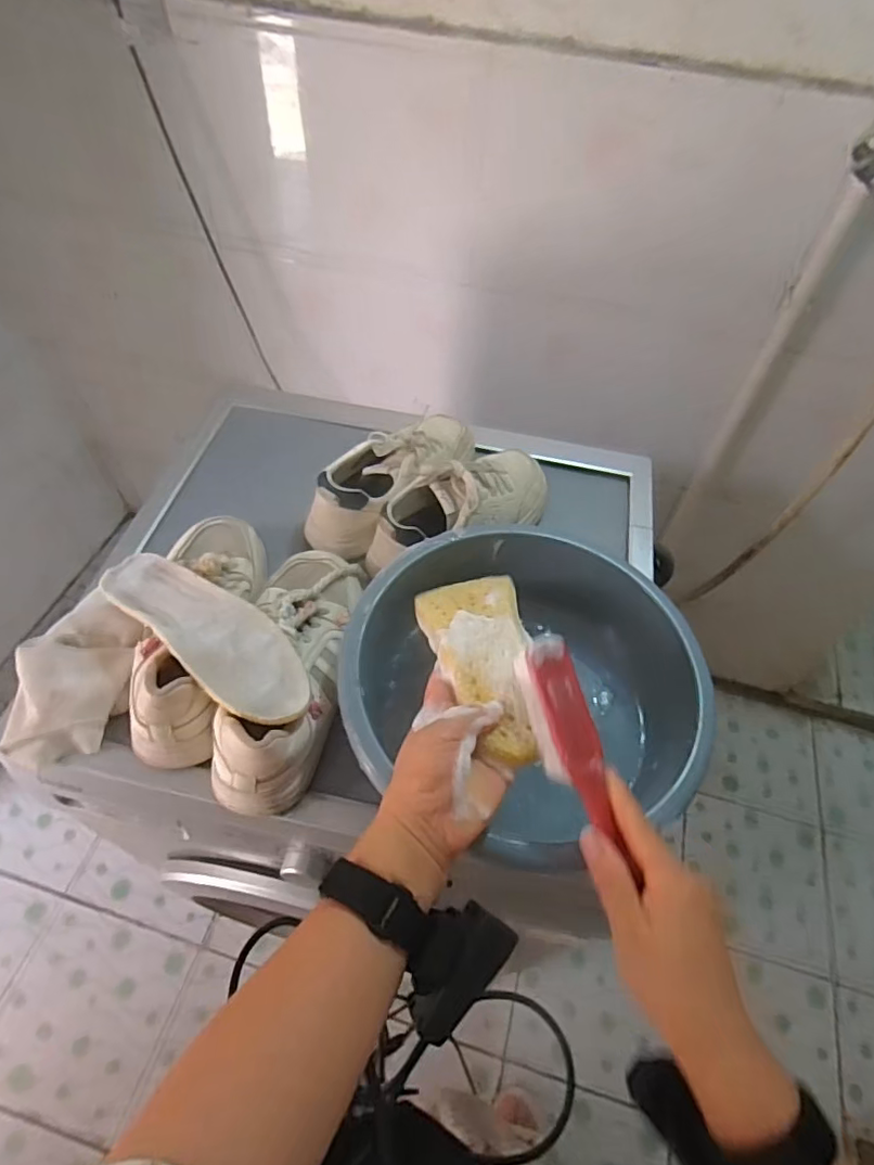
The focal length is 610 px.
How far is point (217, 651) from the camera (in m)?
0.52
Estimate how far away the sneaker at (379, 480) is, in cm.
69.0
